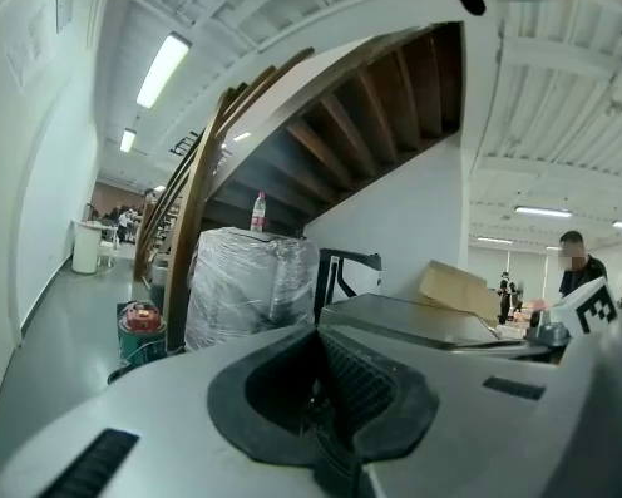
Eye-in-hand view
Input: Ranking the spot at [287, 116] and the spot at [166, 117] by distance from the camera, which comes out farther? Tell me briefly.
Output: The spot at [166, 117] is further away.
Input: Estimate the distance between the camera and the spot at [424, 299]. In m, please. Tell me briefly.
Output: Approximately 1.08 metres.
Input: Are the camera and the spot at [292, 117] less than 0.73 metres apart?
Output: No
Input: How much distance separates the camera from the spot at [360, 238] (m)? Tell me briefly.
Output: That's 1.94 metres.
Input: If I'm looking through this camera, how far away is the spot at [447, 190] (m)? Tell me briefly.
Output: It's about 1.57 metres away.
